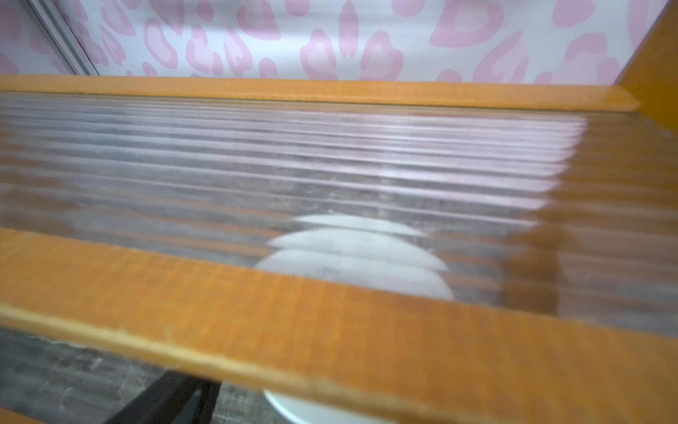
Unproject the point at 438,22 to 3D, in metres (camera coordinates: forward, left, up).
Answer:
(0.272, -0.118, 0.204)

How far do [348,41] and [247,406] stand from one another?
0.376 metres

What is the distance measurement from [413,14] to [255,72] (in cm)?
24.2

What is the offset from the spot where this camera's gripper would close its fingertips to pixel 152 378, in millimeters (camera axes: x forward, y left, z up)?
(87, 142, -68)

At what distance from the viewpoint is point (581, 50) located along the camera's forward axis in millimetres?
246

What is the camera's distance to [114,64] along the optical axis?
0.470m

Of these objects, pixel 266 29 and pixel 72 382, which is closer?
pixel 72 382

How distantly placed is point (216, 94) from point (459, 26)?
0.276 meters

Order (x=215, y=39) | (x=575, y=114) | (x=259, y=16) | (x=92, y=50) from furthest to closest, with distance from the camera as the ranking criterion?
(x=92, y=50)
(x=215, y=39)
(x=259, y=16)
(x=575, y=114)

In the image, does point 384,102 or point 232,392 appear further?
point 232,392

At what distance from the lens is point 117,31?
0.422 m

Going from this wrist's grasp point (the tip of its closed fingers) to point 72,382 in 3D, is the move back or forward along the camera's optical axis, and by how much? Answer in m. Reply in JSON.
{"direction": "forward", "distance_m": 0.087}

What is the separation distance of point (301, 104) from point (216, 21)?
0.325 metres

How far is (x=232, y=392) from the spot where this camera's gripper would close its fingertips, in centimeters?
13.2

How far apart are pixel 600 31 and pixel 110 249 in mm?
405

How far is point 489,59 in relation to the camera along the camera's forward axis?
0.910ft

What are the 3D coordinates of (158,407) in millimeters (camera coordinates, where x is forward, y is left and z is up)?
(63, 47, -48)

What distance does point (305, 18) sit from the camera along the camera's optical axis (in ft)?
1.022

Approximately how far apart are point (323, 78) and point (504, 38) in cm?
22.1

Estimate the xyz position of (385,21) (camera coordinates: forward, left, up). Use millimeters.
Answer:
(287, -60, 216)

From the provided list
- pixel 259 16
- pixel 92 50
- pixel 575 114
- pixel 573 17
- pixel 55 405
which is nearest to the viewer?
pixel 575 114

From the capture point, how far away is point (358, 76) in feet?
1.091

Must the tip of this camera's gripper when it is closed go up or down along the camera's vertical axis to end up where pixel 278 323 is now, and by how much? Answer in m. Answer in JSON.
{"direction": "up", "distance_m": 0.030}

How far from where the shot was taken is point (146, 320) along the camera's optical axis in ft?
0.160

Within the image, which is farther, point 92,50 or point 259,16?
point 92,50

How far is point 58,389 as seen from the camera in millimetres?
179

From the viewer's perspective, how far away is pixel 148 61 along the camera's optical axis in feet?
1.432
